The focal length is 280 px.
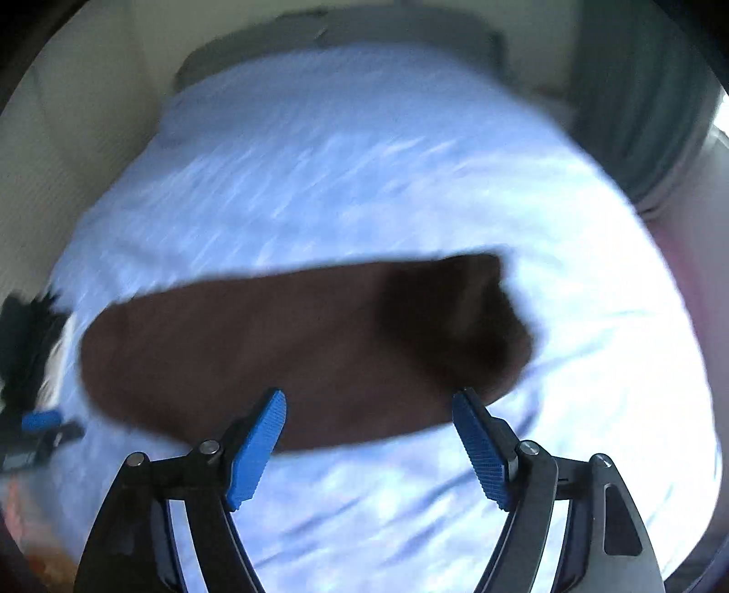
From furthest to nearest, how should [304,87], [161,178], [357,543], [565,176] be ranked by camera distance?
[304,87]
[161,178]
[565,176]
[357,543]

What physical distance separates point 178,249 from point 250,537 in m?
0.398

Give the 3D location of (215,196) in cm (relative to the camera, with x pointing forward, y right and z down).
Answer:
(41.4, -26.8, -20.4)

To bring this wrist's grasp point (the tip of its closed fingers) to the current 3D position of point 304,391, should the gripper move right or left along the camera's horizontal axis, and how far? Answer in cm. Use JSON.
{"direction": "left", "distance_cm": 5.4}

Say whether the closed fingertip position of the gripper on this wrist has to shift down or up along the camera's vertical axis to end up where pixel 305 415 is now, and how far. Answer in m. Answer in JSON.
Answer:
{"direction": "down", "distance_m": 0.049}

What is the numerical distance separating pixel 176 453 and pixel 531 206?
1.923ft

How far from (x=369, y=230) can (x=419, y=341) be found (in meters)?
0.173

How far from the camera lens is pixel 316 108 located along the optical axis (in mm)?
609

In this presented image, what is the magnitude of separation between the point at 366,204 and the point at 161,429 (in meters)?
0.380

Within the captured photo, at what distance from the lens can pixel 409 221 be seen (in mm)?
354

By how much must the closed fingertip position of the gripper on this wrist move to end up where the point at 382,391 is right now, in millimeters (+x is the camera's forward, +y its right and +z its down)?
(99, 12, 29)

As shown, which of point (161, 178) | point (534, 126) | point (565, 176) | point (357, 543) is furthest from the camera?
point (534, 126)

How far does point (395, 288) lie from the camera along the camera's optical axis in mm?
273

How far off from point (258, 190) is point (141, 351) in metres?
0.305

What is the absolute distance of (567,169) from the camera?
0.455 m

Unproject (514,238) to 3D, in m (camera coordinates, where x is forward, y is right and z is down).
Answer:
(0.335, 0.199, -0.100)

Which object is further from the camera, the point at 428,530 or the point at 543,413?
the point at 543,413

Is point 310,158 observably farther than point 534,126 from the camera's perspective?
No

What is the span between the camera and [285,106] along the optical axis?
64.6cm

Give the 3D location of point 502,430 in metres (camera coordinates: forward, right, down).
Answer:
(0.077, 0.043, 0.037)

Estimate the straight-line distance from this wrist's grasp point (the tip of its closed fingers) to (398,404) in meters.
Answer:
0.105

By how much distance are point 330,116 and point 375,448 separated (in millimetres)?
693

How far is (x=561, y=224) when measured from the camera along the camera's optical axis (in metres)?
0.353

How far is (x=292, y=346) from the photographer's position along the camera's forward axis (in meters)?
0.246

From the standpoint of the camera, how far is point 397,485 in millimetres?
213

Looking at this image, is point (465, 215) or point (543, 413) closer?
point (543, 413)

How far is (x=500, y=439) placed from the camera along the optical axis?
73 mm
